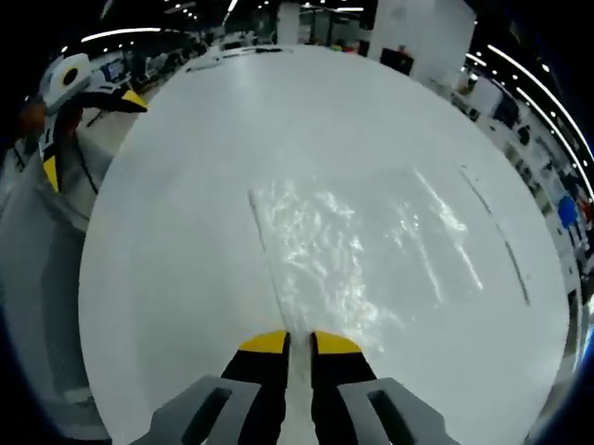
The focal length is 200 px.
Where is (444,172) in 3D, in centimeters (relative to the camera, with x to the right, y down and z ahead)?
(24.7, -10.9, 25.3)

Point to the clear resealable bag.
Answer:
(362, 241)

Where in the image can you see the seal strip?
[271, 269]

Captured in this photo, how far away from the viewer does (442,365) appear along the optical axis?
0.104 metres

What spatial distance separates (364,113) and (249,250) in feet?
1.280

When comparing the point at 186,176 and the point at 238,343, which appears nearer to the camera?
the point at 238,343

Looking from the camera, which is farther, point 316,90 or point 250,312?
point 316,90

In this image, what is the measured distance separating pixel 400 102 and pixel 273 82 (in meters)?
0.382

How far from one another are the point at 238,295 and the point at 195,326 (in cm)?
4.3

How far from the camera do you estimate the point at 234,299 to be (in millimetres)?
137

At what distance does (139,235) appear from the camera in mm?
164

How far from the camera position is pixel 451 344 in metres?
0.114

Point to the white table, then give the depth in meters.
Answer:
(186,278), 0.144 meters

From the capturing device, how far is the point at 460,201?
215 millimetres

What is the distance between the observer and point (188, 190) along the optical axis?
7.89 inches

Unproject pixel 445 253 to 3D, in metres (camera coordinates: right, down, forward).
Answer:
(0.157, 0.018, 0.166)

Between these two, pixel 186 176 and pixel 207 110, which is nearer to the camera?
pixel 186 176

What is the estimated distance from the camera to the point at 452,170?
26.4 cm

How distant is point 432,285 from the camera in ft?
0.481

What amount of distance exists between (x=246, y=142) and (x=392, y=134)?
0.264m
